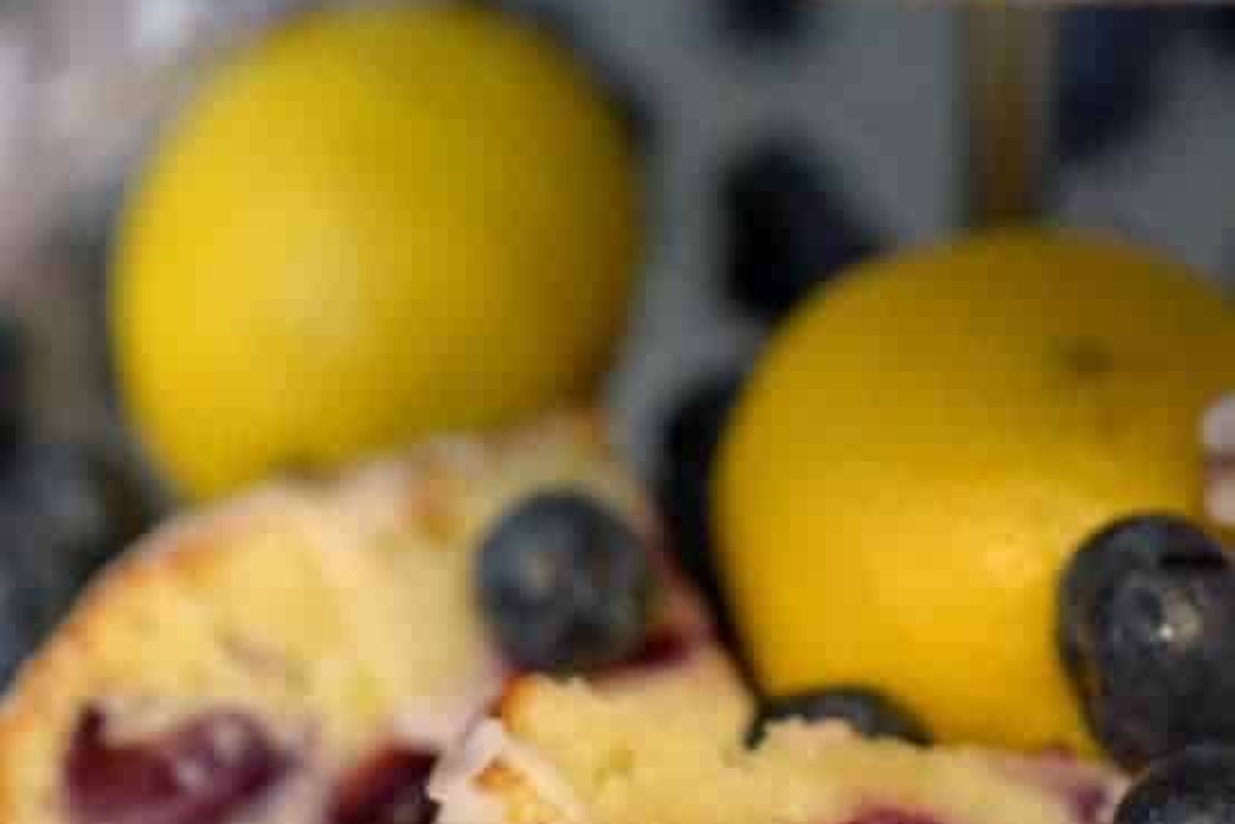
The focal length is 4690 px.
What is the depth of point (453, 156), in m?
0.52
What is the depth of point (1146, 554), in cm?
41.1
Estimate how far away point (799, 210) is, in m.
0.55
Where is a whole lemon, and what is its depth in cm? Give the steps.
Pixel: (372, 242)
Edges: (120, 386), (610, 106)
Size in the image = √((610 − 120)² + (386 − 106)²) = 564 px
True size ≈ 6.2 cm
Distance from the camera = focal length × true size / size in the image = 4690 × 6.2 / 564 = 51.6 cm
